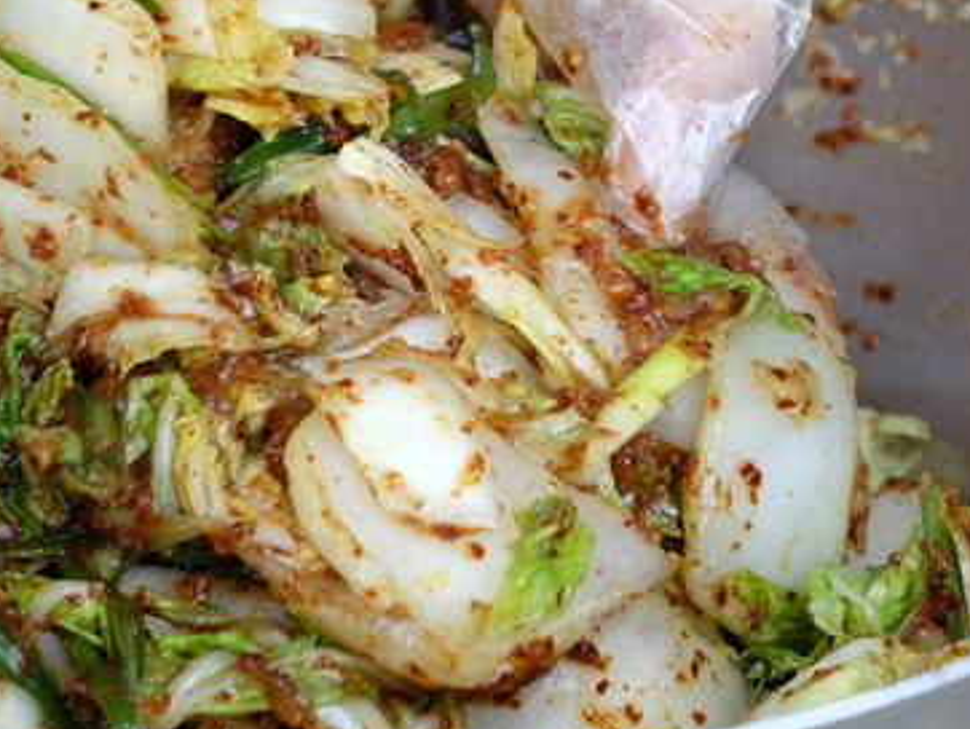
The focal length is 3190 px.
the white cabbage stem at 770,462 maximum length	5.0 centimeters
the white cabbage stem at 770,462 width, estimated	2.6 centimeters
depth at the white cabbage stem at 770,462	52.1 centimeters
